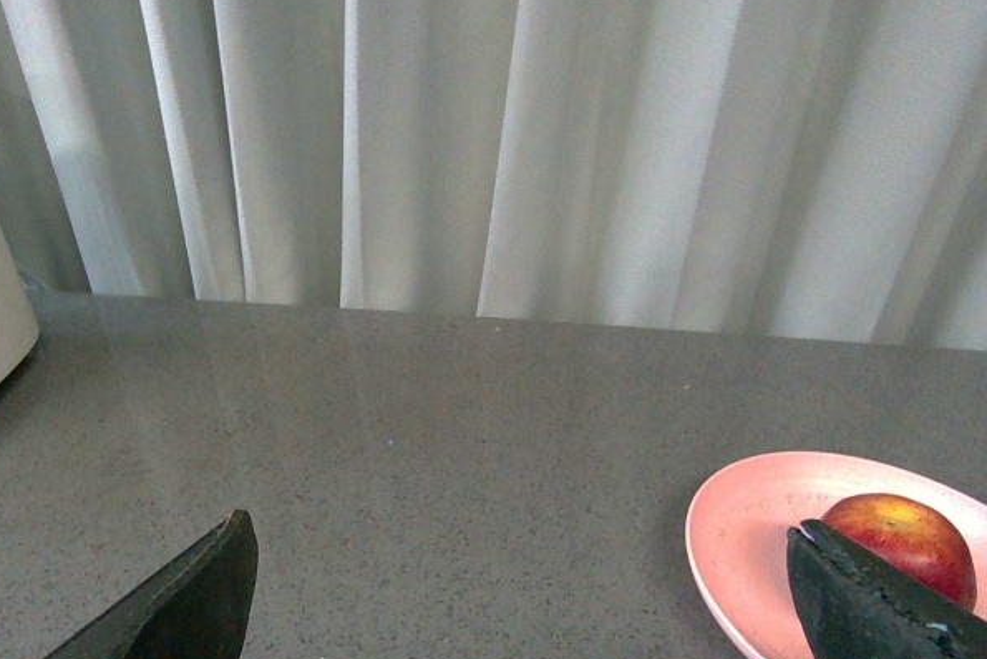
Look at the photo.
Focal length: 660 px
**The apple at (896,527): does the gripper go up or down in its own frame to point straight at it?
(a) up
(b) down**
b

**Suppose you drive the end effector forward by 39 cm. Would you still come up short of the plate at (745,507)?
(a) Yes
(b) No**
b

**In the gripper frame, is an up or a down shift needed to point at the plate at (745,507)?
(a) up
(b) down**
b

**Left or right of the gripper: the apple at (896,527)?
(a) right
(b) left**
a

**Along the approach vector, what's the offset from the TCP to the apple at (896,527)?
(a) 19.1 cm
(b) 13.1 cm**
a

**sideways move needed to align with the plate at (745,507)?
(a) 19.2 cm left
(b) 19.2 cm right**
b

